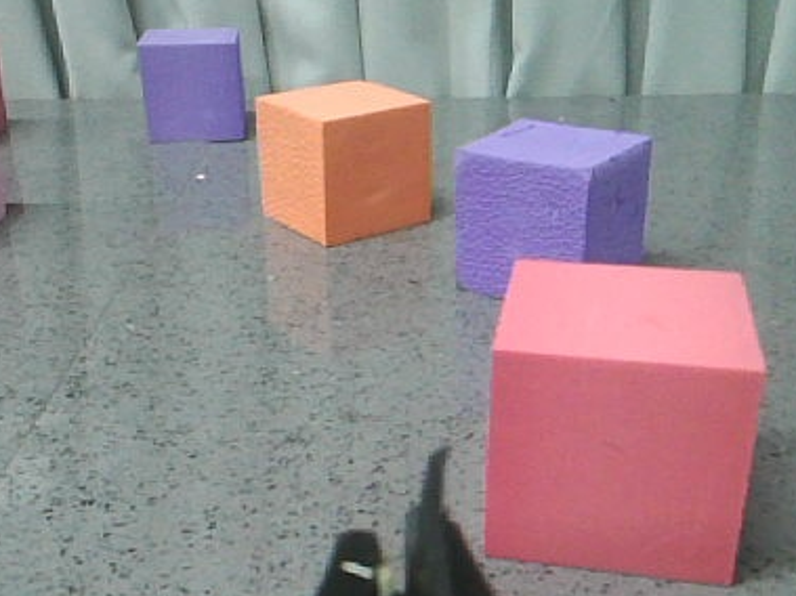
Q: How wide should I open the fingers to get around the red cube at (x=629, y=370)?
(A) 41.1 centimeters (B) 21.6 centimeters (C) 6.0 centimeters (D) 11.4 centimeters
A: C
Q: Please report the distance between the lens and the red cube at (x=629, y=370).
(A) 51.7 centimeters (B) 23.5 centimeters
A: B
